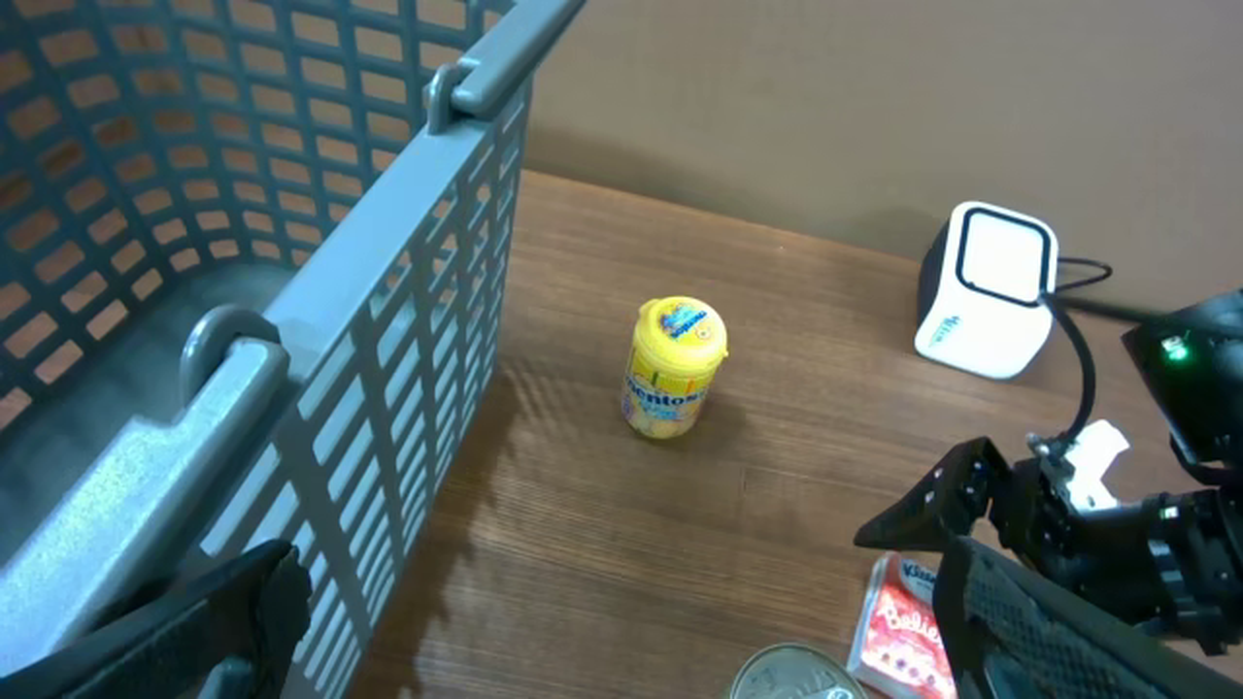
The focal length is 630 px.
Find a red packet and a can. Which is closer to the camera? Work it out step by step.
Red packet: pixel (900, 661), depth ~ 33.2 cm
Can: pixel (680, 352), depth ~ 37.2 cm
Compare the depths: 33.2 < 37.2
Answer: red packet
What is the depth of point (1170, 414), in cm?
25.1
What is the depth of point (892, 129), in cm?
54.2
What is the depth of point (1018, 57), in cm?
48.2
